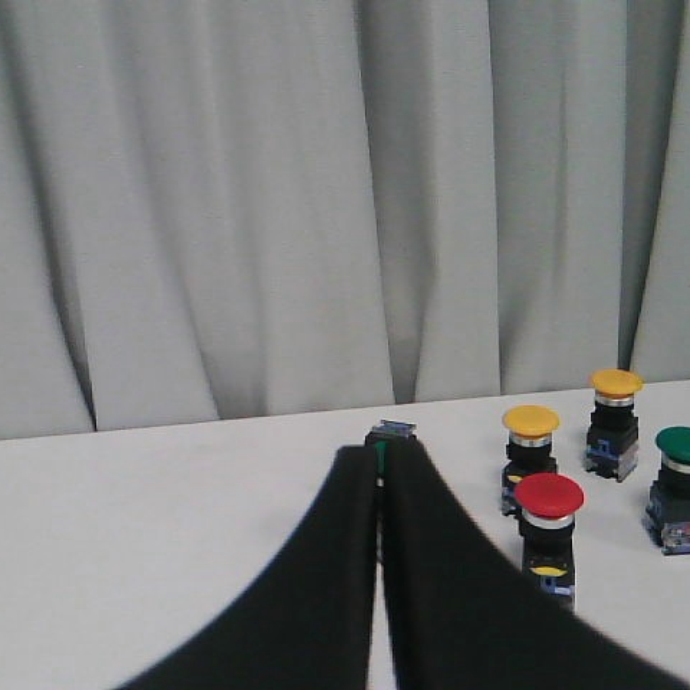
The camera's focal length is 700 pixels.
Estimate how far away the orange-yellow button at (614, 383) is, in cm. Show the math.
True size ~ 3.7 cm
Opposite edges: (591, 383), (643, 383)
Size in pixels = 643 - 591 = 52 px
Distance = focal length * true size / size in pixels = 700 * 3.7 / 52 = 49.8 cm
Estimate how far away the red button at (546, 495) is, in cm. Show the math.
True size ~ 3.7 cm
Opposite edges: (515, 495), (584, 495)
Size in pixels = 584 - 515 = 69 px
Distance = focal length * true size / size in pixels = 700 * 3.7 / 69 = 37.5 cm
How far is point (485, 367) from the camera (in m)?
0.682
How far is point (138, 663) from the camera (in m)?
0.396
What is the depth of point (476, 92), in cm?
57.4
